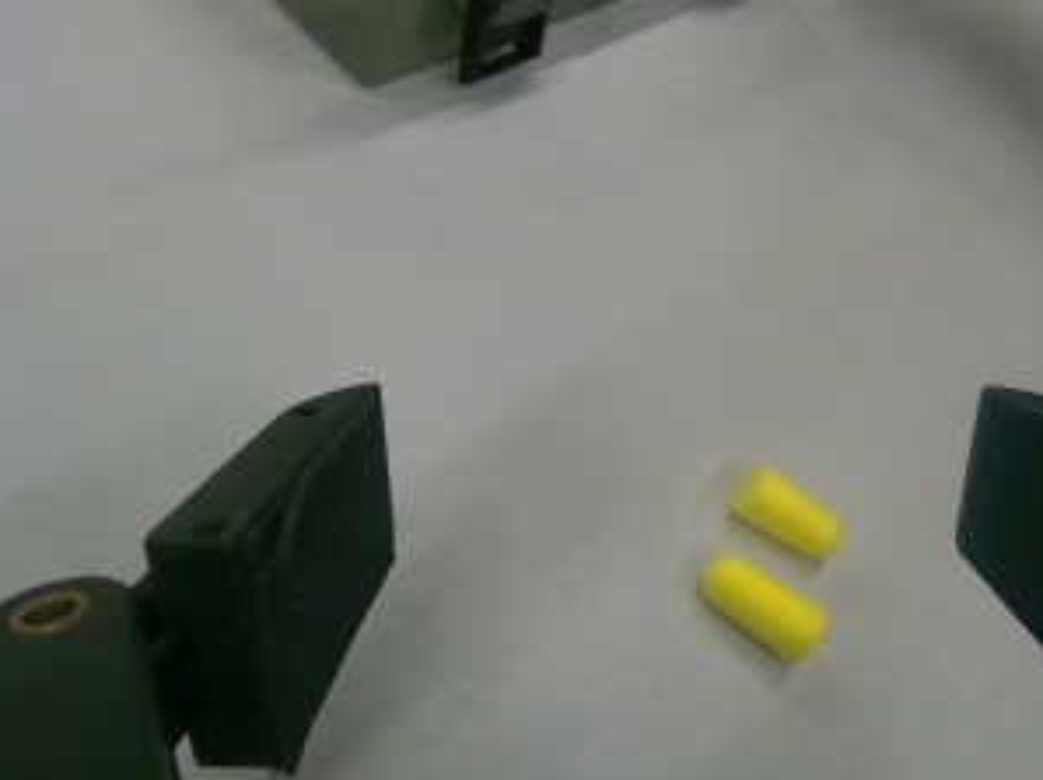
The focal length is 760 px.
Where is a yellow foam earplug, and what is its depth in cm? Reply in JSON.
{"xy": [785, 620], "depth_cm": 15.0}
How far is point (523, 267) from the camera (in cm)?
18.2
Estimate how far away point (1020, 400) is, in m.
0.092
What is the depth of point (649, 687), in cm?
14.5
